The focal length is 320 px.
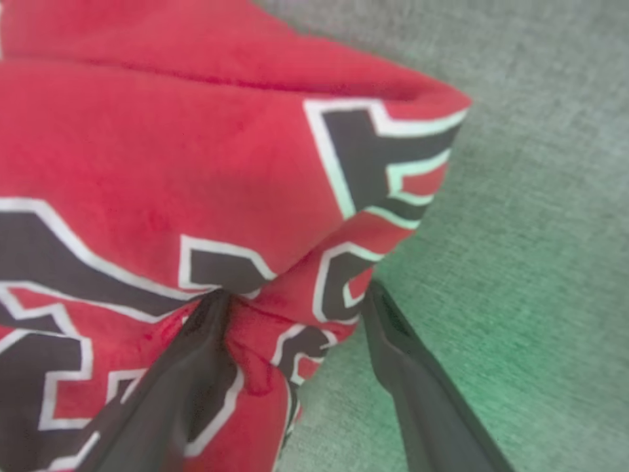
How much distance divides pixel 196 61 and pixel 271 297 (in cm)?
5.8

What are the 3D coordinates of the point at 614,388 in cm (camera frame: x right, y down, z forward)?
(8.0, 4.1, 8.9)

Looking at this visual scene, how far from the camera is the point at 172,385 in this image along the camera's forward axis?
0.065 metres

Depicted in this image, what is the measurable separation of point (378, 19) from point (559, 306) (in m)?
0.083

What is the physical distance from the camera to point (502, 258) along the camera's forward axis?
84mm

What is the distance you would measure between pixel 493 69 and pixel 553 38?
0.045 feet

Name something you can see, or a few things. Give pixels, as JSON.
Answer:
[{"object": "garment", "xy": [130, 164]}]

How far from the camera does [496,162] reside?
0.260 feet

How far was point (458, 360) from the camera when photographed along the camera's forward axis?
0.303 feet

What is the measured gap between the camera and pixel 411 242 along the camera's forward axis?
0.282ft

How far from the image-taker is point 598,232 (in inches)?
3.16

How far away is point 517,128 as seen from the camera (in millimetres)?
77

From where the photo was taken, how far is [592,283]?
83 millimetres

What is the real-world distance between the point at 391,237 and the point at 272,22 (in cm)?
5.8

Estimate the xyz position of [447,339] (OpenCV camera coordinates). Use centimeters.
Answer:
(3.6, 2.8, 9.1)
